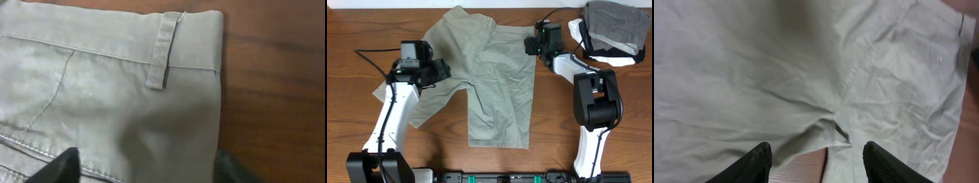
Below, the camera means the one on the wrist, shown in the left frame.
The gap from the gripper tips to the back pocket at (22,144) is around 99 mm.
